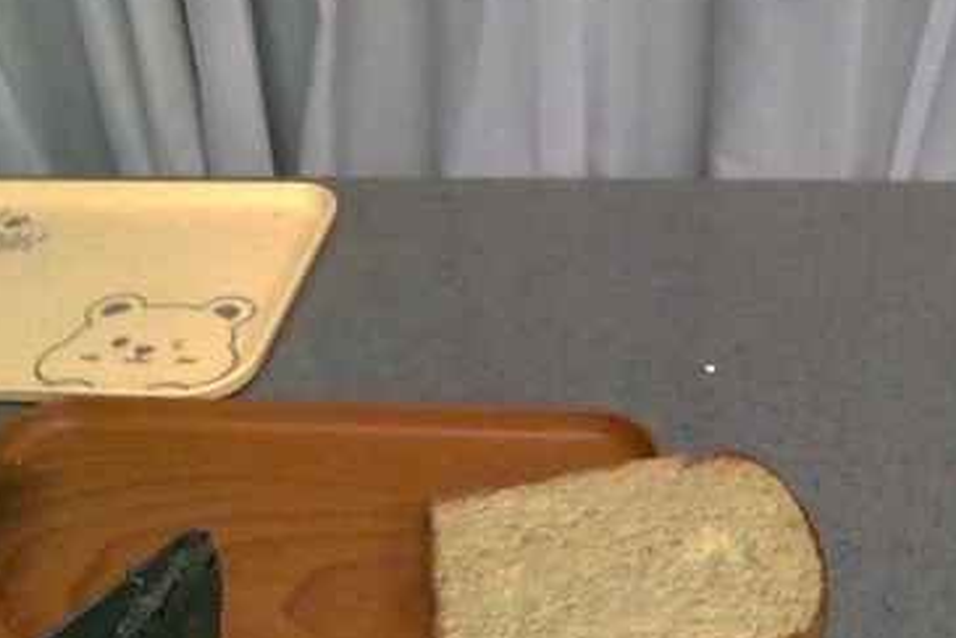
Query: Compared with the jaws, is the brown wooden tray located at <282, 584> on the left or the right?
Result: Left for the brown wooden tray located at <282, 584>.
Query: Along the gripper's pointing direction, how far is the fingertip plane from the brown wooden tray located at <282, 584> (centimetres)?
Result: 23.6cm ahead.
